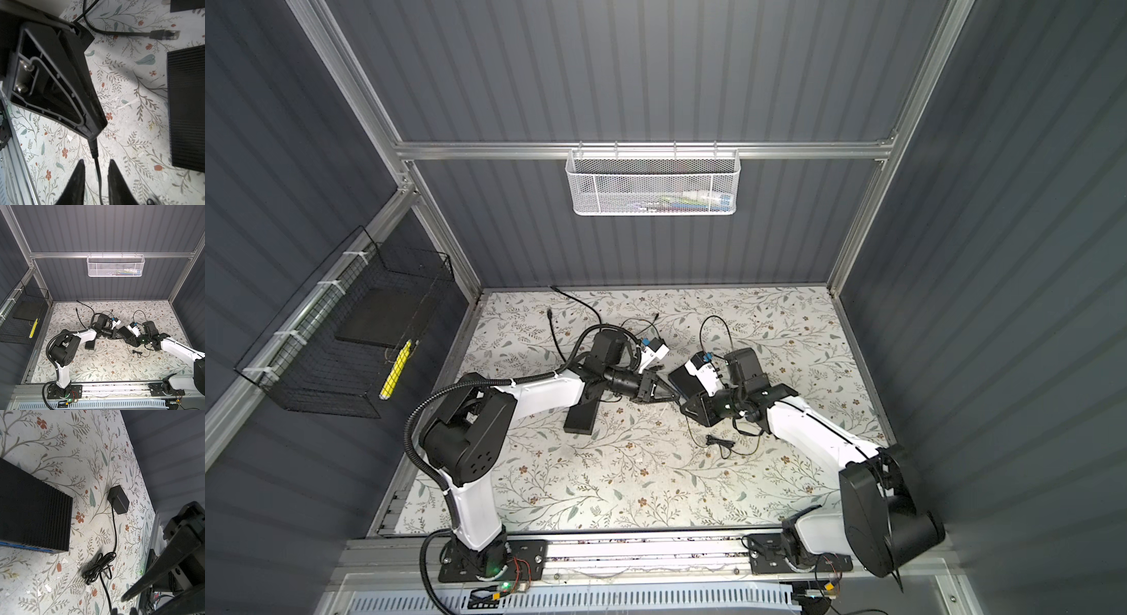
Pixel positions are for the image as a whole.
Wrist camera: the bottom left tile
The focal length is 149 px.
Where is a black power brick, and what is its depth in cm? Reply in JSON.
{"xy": [118, 500], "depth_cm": 31.6}
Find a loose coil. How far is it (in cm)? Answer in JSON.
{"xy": [98, 568], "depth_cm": 24.7}
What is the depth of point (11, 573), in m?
0.144
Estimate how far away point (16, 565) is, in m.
0.149
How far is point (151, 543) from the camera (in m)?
0.535
